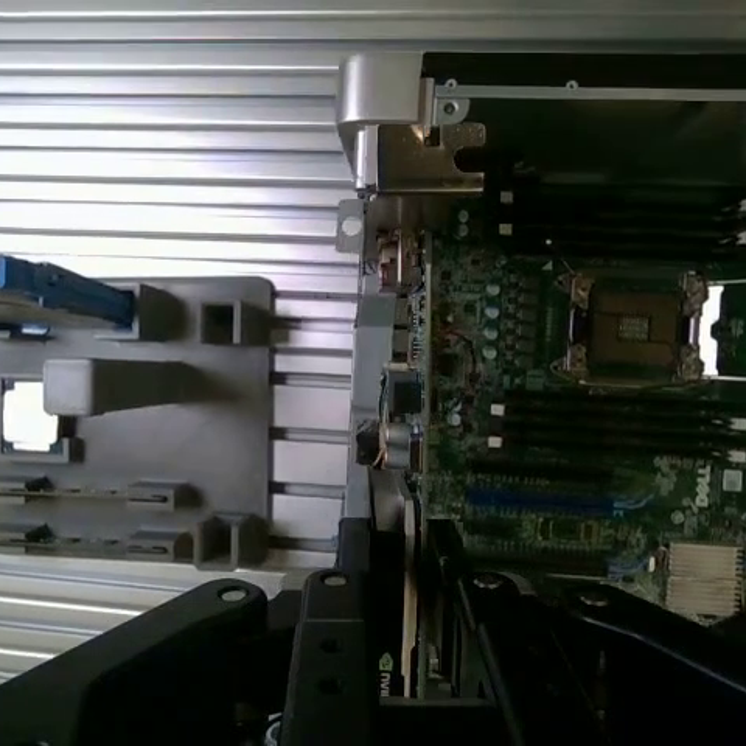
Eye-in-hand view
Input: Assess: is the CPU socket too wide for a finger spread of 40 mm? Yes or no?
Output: yes
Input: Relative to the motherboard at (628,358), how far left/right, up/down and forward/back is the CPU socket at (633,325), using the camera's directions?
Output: right 3 mm, up 21 mm and back 0 mm
